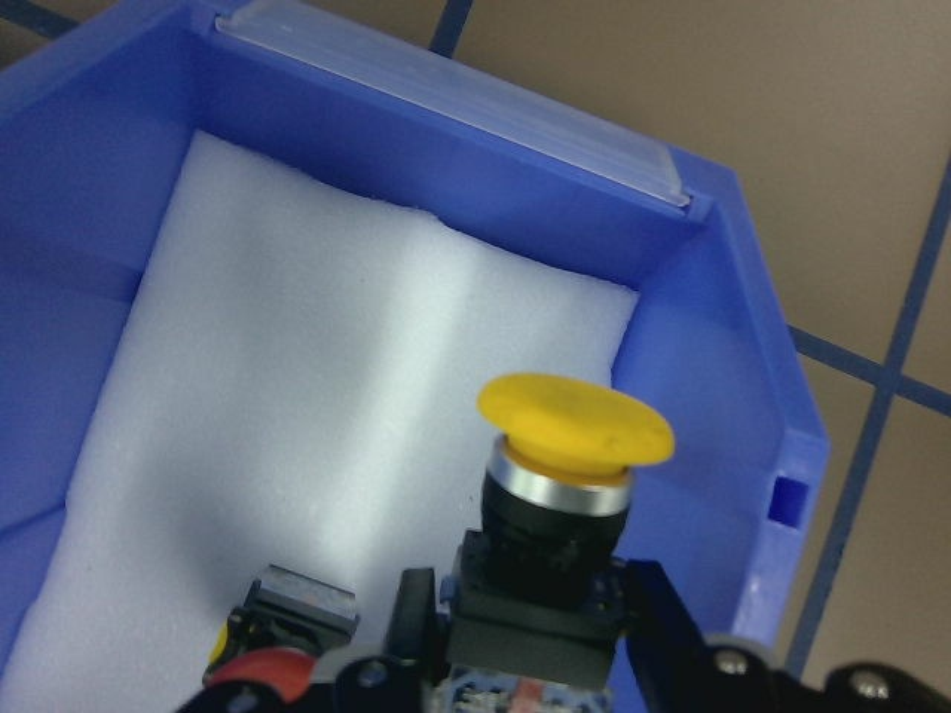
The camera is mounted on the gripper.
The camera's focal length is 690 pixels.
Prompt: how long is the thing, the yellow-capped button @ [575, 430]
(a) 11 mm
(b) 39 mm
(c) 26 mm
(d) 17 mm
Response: b

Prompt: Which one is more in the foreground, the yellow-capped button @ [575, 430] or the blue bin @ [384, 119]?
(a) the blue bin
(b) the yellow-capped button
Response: b

